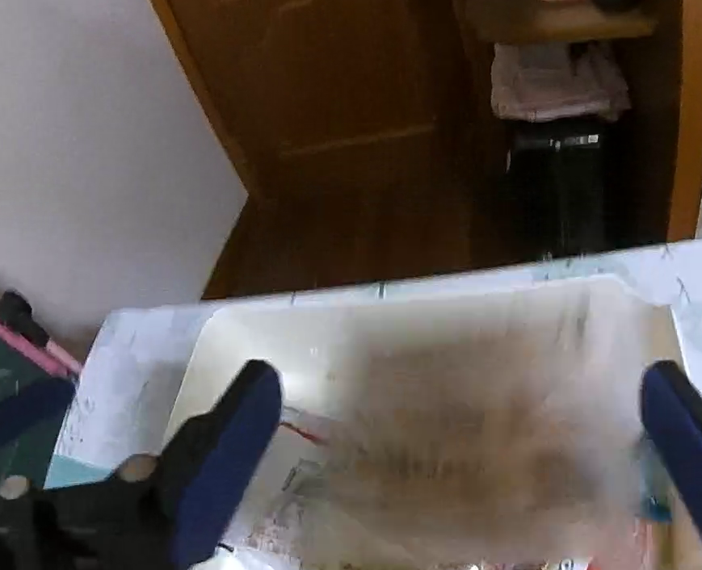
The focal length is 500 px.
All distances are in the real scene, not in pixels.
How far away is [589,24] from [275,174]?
1.23 meters

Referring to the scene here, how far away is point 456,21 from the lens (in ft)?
3.62

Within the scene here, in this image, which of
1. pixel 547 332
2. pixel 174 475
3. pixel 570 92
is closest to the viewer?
pixel 174 475

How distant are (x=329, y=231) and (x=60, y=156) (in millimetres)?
840

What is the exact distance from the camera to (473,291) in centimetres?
28.4

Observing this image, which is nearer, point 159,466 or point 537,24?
point 159,466

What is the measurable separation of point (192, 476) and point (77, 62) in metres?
1.25

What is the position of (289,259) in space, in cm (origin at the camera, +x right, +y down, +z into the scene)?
(-18.9, -7.5, 150.7)

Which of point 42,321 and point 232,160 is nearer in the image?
point 42,321

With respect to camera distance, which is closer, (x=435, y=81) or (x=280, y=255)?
(x=435, y=81)

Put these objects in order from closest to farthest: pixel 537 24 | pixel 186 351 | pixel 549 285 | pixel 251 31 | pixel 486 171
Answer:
pixel 549 285, pixel 186 351, pixel 537 24, pixel 251 31, pixel 486 171

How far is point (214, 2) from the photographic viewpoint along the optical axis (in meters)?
1.19

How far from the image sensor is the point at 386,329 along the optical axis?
1.066 feet

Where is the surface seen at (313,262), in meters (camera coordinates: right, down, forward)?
(-0.113, -0.064, 1.466)

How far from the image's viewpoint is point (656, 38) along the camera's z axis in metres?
0.55

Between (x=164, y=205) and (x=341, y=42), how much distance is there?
0.66m

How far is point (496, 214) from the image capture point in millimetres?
1328

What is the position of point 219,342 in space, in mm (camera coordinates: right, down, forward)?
(-97, 43, 353)

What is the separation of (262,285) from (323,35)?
0.74m

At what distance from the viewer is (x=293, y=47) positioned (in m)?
1.26

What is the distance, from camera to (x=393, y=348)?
334 mm

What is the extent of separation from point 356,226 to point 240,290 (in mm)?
408

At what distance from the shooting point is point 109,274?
112.8cm
